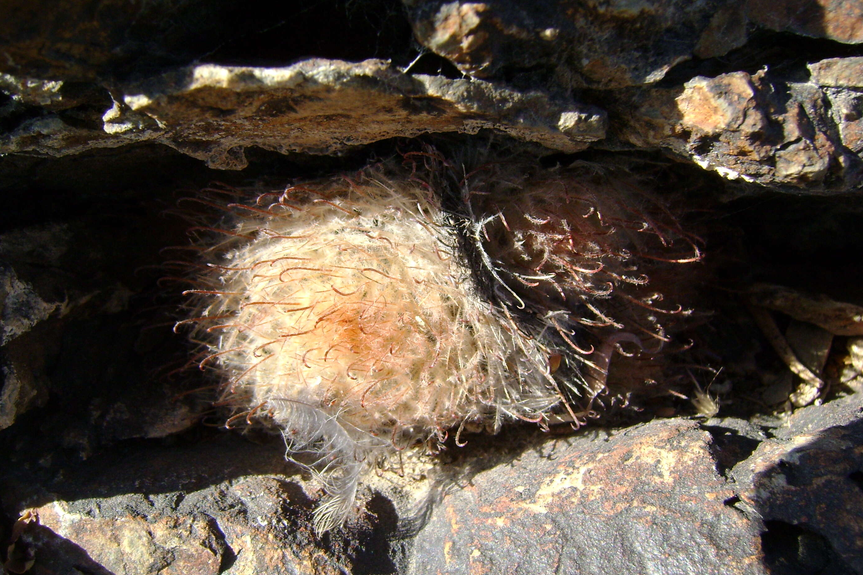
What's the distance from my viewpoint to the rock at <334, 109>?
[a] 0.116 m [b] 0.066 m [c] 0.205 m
a
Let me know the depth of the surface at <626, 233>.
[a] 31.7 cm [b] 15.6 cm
b
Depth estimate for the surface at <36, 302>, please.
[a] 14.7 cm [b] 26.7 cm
a
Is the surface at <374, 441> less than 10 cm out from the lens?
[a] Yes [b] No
b
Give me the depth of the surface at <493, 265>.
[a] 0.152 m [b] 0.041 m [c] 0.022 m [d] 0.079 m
a
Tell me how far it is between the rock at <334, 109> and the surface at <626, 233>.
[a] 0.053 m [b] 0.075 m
b
